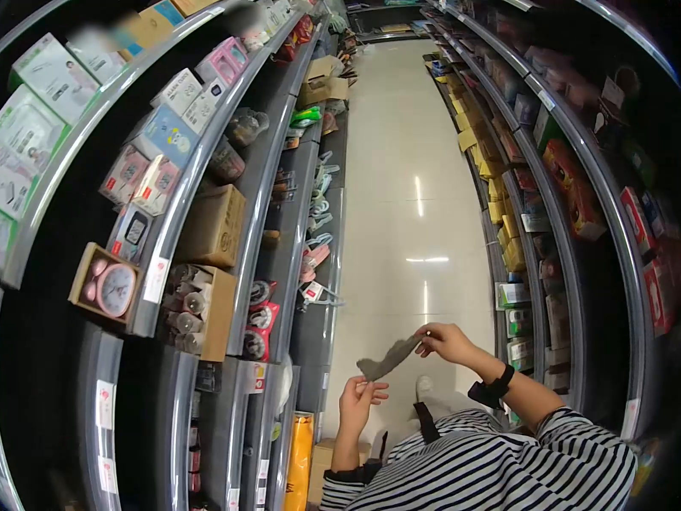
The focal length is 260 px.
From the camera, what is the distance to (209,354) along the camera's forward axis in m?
0.59

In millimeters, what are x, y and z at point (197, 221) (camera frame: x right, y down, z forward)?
(-477, -114, 776)

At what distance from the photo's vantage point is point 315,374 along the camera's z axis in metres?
1.26

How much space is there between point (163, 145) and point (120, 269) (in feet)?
1.00

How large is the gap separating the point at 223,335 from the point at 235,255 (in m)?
0.25

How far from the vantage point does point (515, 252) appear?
111.3 cm

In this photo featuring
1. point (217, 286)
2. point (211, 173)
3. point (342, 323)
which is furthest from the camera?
point (342, 323)

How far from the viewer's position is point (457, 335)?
425mm

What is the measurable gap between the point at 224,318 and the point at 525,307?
133.7cm

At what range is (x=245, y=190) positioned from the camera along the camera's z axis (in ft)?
2.86

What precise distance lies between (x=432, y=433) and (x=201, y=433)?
70.0cm

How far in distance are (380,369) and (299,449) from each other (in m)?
0.99

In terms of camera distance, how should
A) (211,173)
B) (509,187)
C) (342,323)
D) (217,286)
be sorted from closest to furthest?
(217,286) → (211,173) → (509,187) → (342,323)

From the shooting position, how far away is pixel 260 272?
3.577 feet

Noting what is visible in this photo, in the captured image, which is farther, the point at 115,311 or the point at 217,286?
the point at 217,286

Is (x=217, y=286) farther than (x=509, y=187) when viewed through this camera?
No

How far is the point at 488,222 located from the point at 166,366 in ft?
5.32

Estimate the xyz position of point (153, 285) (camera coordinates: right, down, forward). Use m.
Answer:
(-0.373, 0.061, 0.425)

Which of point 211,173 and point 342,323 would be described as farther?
point 342,323

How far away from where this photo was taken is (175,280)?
699mm

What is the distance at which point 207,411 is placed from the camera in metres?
0.65

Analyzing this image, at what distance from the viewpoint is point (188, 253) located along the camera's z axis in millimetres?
709

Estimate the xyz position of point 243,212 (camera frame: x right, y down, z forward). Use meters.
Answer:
(-0.323, -0.146, 0.822)
